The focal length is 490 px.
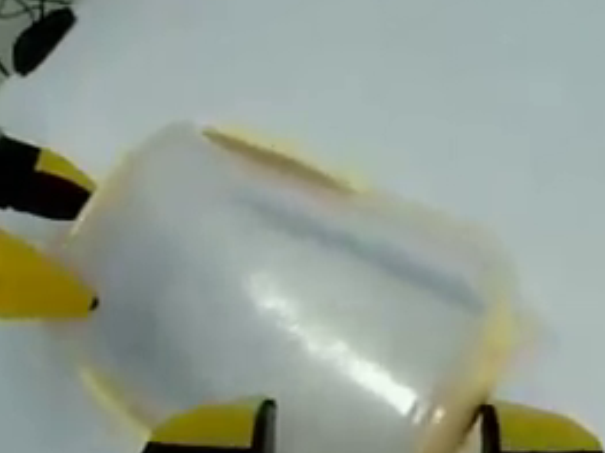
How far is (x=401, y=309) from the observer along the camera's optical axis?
0.185 m

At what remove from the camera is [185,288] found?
0.215 meters

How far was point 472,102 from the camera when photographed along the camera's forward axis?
0.241 m

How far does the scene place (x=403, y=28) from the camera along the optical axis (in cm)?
28.7

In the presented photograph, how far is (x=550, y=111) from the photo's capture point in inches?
8.65

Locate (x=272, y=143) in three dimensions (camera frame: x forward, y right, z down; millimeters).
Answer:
(281, -18, -48)

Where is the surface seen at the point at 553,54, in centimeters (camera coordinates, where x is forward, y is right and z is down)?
(23.5, 13.9, -9.6)

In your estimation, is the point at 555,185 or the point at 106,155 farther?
the point at 106,155

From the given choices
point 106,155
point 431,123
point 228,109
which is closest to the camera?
point 431,123

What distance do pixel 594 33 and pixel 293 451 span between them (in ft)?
0.886

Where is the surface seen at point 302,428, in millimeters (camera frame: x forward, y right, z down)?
(176, -2, 78)

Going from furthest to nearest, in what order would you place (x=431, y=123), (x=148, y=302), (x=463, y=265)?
1. (x=431, y=123)
2. (x=148, y=302)
3. (x=463, y=265)

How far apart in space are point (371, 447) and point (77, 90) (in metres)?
0.406

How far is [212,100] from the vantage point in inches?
12.74

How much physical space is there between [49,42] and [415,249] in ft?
1.701

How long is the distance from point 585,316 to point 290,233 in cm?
13.0

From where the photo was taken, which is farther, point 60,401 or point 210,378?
point 60,401

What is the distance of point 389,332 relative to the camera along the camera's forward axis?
7.14 inches

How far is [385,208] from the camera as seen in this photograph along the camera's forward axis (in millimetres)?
225

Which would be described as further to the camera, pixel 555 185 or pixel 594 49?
pixel 594 49

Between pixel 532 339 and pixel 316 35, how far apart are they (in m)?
0.240

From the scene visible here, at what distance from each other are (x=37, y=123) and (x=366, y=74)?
334 millimetres

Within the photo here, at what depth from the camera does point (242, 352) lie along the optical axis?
0.194 m
